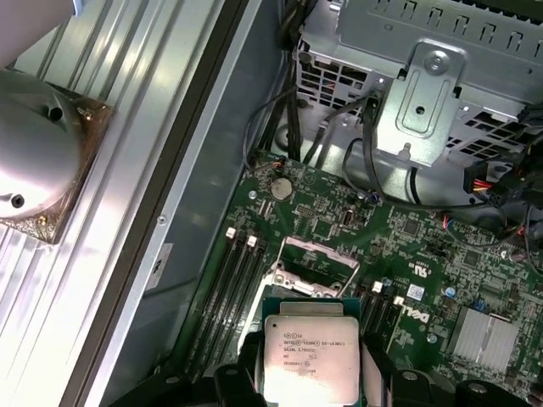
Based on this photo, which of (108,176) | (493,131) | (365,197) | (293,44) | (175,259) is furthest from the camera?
(108,176)

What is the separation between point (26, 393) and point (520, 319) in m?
0.483

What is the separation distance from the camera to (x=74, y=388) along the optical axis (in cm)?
16.3

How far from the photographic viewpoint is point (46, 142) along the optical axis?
12.08 inches

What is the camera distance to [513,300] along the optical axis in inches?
11.43

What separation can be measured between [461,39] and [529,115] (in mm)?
70

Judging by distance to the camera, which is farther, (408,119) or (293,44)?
(293,44)

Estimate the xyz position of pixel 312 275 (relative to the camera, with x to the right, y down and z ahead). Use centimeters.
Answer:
(3.9, 5.9, 30.7)

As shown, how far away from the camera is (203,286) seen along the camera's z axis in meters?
0.314

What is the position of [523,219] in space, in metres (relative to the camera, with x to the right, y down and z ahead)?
(0.220, 0.008, 0.289)

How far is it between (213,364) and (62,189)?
231 millimetres

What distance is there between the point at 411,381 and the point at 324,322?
4.6 cm

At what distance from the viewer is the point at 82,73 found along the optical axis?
37.0cm

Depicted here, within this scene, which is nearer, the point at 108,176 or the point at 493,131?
the point at 493,131

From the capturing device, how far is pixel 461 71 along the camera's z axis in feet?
0.763

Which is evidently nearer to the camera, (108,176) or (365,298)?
(365,298)

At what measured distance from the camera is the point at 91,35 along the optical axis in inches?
14.69

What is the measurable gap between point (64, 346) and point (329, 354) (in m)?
0.323

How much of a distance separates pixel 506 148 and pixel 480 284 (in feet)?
0.389

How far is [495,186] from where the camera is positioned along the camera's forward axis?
0.221 metres

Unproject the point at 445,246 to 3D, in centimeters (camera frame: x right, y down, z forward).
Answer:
(15.8, 3.3, 30.0)

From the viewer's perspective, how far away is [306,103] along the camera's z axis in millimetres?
336

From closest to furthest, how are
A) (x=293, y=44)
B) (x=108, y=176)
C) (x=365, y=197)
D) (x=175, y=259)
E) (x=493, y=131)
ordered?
1. (x=175, y=259)
2. (x=493, y=131)
3. (x=293, y=44)
4. (x=365, y=197)
5. (x=108, y=176)
